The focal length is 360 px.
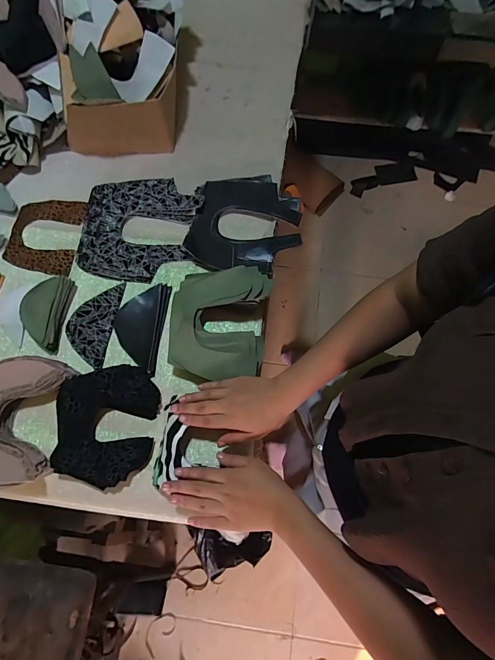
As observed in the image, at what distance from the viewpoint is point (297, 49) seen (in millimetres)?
747

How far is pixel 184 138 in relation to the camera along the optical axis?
2.241 ft

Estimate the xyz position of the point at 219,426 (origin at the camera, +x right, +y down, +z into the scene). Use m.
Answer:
(-0.038, 0.130, 0.482)

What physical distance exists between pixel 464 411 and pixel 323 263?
1204mm

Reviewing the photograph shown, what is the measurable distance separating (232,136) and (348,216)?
86.7 centimetres

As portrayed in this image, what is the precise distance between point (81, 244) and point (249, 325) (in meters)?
0.318

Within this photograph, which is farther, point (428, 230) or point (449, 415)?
point (428, 230)

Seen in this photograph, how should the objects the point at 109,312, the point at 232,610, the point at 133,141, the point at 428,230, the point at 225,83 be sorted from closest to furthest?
the point at 109,312 → the point at 133,141 → the point at 225,83 → the point at 232,610 → the point at 428,230

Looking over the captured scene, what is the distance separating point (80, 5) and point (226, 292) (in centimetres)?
51.3

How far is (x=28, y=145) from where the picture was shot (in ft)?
2.091

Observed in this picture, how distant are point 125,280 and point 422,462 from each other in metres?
0.513

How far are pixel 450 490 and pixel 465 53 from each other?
4.008 feet

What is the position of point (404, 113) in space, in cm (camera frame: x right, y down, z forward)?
(54.6, -75.2, 124.2)

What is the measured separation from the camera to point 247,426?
47.2 cm

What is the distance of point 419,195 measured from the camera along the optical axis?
4.808 ft

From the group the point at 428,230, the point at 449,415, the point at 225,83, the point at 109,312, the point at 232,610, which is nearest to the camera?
the point at 449,415

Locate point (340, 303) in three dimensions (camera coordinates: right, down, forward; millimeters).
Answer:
(353, -99, 1355)

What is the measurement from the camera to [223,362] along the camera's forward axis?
52.0 cm

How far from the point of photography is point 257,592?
1.064 meters

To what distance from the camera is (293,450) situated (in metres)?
1.078

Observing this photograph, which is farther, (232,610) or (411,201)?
(411,201)

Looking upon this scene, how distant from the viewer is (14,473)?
0.457 m

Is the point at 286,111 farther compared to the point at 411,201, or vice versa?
the point at 411,201
